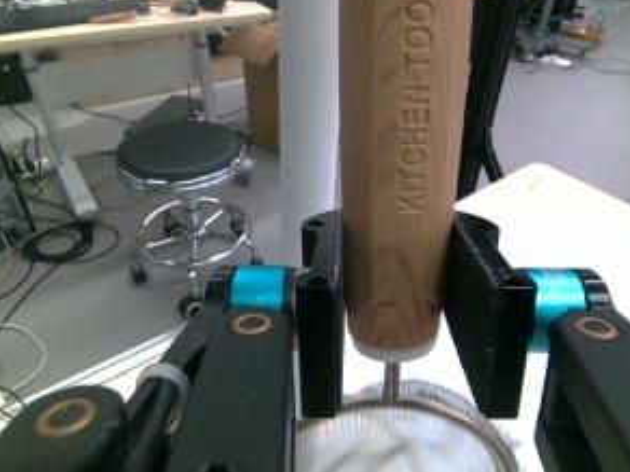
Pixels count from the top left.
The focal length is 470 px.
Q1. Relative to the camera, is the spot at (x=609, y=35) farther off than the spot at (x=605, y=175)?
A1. Yes.

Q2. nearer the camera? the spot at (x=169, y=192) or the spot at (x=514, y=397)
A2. The spot at (x=514, y=397), by the look of it.

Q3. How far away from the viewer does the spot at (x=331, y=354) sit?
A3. Maybe 8.2 centimetres.

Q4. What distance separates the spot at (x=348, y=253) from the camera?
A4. Roughly 10.5 centimetres from the viewpoint.

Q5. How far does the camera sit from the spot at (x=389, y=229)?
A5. Looks like 9.5 centimetres.

